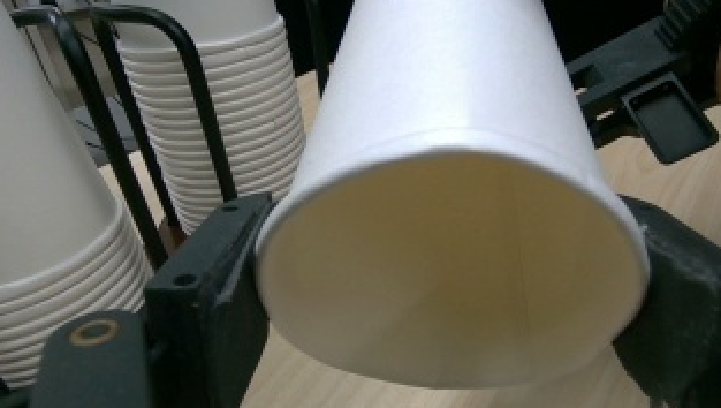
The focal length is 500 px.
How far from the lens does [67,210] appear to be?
0.585 ft

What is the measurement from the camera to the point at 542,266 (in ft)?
0.232

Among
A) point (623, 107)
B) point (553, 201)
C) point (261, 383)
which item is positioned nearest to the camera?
point (553, 201)

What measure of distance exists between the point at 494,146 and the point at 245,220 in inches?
1.75

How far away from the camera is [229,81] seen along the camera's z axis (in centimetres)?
20.9

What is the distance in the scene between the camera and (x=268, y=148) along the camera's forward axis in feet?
0.760

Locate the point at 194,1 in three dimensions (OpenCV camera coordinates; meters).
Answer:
(-0.064, -0.079, 0.196)

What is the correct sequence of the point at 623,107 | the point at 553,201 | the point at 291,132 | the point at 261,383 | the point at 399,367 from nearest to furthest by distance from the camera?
the point at 553,201 < the point at 399,367 < the point at 623,107 < the point at 261,383 < the point at 291,132

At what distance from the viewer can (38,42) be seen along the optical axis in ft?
4.446

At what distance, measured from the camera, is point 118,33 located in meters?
0.210

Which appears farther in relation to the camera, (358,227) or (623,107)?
(623,107)

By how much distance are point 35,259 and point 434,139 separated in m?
0.163

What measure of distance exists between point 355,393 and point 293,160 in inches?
4.47

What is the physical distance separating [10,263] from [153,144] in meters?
0.083

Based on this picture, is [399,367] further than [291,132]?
No

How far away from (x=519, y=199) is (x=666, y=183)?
26.7 centimetres

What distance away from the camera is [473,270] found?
2.89 inches

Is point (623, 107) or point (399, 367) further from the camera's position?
point (623, 107)

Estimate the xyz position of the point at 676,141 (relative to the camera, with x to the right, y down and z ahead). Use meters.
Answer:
(0.103, -0.020, 0.155)

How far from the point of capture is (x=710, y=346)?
0.203ft

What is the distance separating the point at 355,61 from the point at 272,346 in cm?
15.1

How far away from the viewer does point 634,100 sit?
6.28 inches

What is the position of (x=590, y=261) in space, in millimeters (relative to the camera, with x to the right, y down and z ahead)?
(32, 8, 69)
